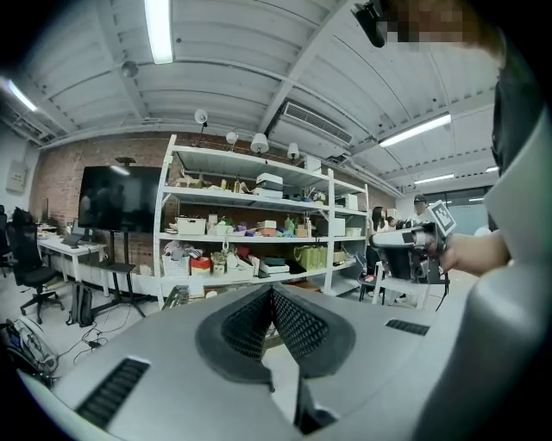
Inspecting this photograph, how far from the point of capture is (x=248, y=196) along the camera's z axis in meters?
1.250

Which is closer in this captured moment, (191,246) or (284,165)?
(191,246)

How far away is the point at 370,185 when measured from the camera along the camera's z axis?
334.6 cm

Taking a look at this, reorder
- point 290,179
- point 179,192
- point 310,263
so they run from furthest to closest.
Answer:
point 290,179
point 310,263
point 179,192

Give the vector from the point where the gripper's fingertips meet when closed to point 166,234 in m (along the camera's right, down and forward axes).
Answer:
(-0.935, 0.071, 0.840)

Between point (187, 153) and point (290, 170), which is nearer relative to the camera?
point (187, 153)

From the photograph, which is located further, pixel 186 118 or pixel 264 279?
pixel 186 118

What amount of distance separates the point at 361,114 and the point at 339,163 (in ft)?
3.836

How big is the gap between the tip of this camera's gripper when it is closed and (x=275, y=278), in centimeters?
133.2

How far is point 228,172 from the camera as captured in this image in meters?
1.658

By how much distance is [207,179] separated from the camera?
164.7 cm

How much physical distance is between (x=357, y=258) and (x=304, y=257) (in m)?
0.788

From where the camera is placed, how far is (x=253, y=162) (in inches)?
52.19

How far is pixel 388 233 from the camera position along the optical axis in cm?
18.6

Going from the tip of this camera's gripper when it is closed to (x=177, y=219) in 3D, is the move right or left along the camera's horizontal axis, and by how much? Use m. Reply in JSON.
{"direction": "left", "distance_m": 0.863}

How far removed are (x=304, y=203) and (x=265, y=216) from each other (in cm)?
70.9

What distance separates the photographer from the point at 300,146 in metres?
2.078

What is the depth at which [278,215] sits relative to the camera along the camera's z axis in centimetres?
207.6

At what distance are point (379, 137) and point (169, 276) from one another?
12.102ft

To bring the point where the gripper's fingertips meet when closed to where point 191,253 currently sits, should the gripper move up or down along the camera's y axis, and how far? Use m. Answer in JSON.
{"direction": "down", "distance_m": 0.269}

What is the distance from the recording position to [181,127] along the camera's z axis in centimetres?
143.0

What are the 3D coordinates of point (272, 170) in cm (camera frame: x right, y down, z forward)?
(-1.4, -61.5, 155.3)

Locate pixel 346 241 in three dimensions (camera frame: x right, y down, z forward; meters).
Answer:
(1.523, 0.443, 2.495)

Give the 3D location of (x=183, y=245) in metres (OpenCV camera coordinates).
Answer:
(-0.986, 0.280, 1.253)

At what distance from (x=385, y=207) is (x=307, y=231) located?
4.248 metres

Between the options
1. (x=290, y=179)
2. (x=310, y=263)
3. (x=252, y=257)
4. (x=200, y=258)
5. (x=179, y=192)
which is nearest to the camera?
(x=179, y=192)

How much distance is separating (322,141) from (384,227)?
179.2 centimetres
